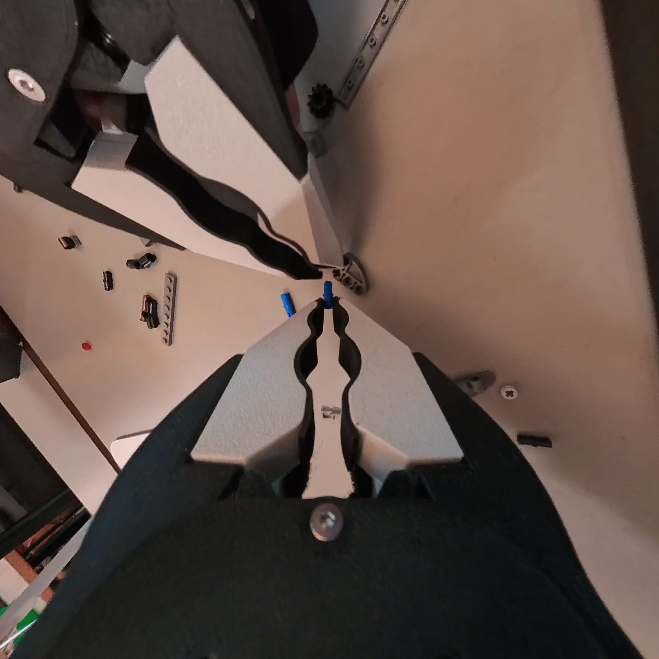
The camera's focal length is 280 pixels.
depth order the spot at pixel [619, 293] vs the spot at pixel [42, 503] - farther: spot at pixel [42, 503]
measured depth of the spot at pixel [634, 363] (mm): 134
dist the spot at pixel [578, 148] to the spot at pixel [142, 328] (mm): 304
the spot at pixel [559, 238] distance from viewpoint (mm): 126
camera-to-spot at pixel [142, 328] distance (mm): 242
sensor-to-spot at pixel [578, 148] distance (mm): 113
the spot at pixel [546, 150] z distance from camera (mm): 117
